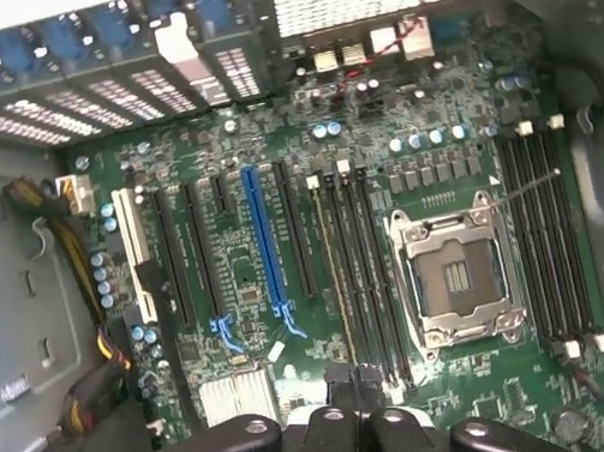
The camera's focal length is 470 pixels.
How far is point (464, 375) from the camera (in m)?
0.315
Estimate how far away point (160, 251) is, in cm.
31.3
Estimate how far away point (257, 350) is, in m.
0.315
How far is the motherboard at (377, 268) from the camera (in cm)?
31.2
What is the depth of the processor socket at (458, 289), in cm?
30.5
